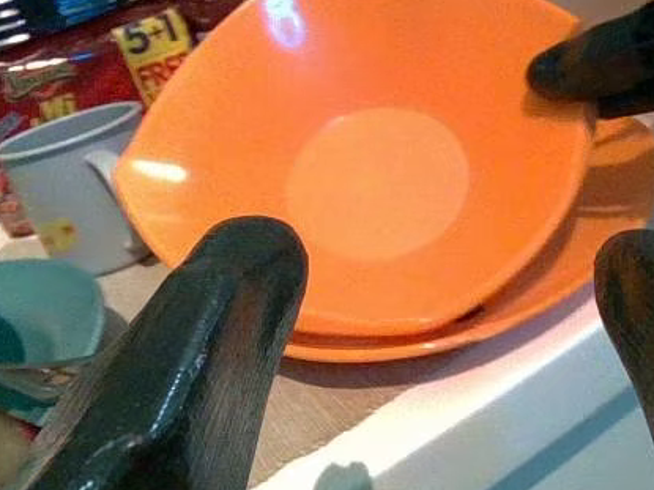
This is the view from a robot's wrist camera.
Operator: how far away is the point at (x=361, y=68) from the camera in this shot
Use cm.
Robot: 30.7
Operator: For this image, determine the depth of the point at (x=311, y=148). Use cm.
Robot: 30.3
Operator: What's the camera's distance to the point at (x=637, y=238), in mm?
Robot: 91
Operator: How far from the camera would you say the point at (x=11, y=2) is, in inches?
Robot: 23.1
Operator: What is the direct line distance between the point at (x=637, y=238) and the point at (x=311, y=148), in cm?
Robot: 22.3
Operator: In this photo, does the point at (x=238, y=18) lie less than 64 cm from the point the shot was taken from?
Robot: Yes.
